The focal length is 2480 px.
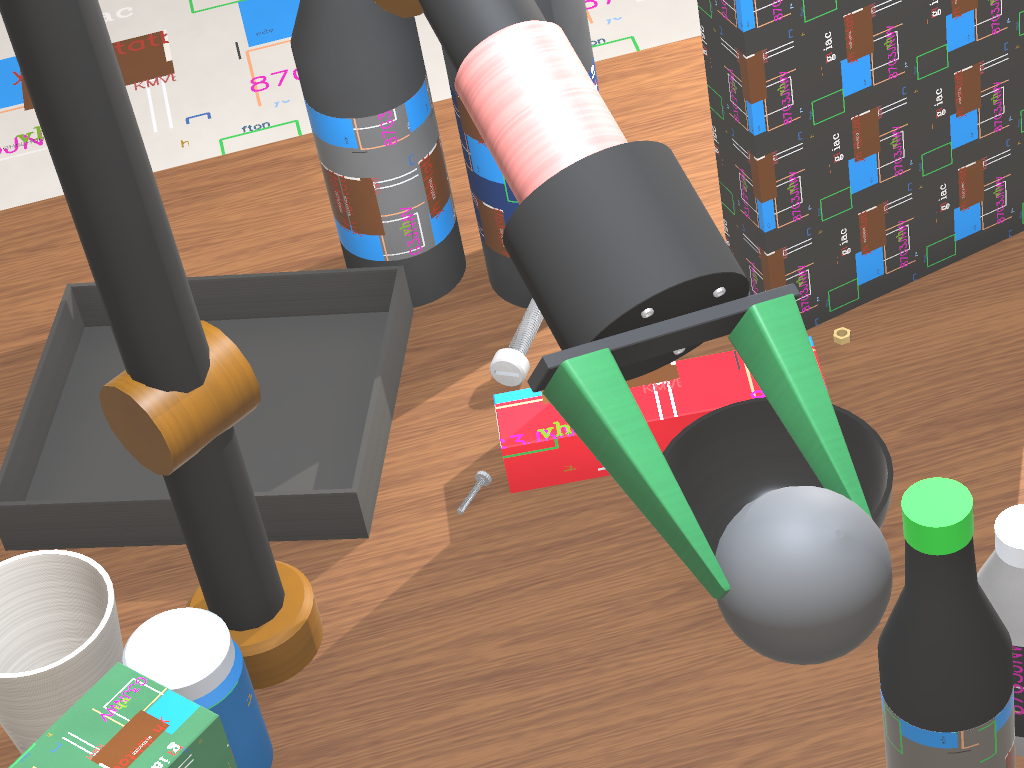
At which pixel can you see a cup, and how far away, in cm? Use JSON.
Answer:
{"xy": [49, 630], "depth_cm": 134.1}

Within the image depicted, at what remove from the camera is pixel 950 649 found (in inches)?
42.79

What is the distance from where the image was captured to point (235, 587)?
4.313ft

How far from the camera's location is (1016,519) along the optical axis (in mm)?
1170

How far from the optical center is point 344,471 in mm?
1466

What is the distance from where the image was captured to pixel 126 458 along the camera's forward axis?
4.935 feet

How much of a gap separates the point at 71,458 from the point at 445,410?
0.231 m

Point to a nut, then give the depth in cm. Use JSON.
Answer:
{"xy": [843, 333], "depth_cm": 149.2}

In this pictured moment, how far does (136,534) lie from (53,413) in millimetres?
139

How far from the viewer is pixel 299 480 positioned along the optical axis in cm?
146.6

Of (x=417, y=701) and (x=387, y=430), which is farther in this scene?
(x=387, y=430)

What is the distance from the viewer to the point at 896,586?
1.336 m

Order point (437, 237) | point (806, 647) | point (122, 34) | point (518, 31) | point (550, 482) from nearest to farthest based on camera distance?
point (806, 647)
point (518, 31)
point (550, 482)
point (437, 237)
point (122, 34)

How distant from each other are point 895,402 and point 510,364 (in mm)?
230

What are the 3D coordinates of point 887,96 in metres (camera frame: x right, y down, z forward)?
(0.215, -0.165, 1.422)

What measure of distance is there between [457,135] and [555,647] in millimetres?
486

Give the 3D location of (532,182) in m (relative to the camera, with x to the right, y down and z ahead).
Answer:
(0.008, -0.079, 0.974)

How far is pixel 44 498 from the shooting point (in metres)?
1.488

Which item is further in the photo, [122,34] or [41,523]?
[122,34]
